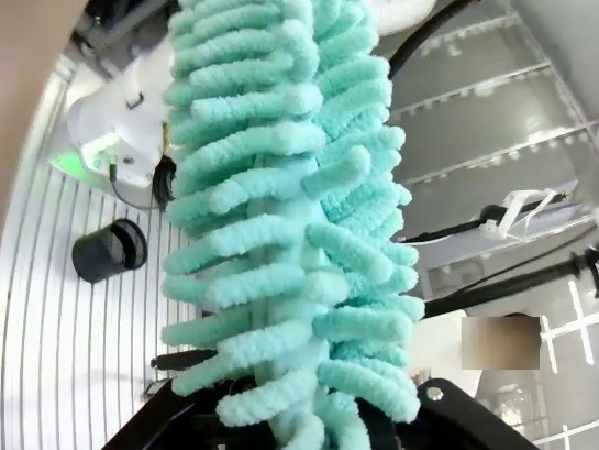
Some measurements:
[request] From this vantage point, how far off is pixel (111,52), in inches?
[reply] 62.9
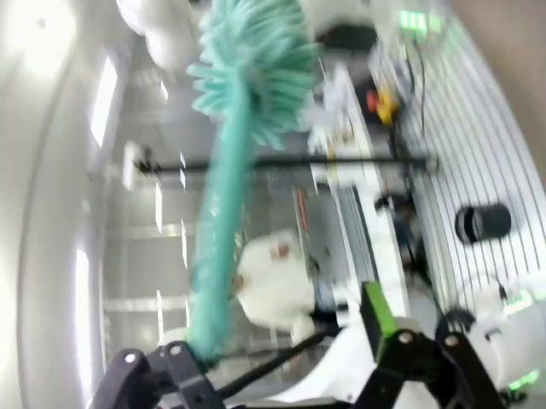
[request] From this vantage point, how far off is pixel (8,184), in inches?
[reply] 53.6
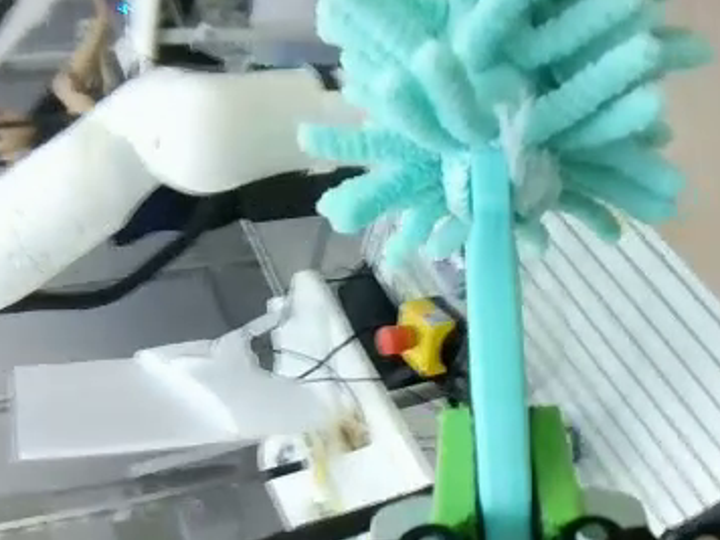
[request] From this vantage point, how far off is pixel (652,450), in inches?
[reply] 25.7
